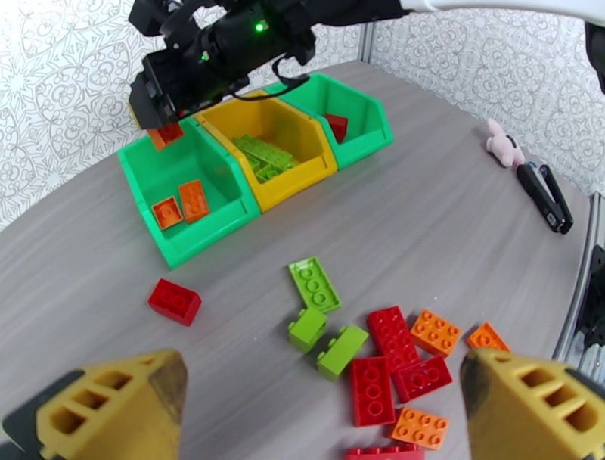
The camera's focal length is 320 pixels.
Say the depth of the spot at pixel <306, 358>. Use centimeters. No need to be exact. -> 28 cm
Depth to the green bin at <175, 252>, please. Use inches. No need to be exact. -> 12 in
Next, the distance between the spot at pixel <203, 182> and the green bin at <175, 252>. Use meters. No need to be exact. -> 0.15 m
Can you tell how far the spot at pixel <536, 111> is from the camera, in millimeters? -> 547 mm
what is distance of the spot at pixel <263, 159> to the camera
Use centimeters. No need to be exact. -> 43 cm
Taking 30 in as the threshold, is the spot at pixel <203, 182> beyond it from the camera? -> No
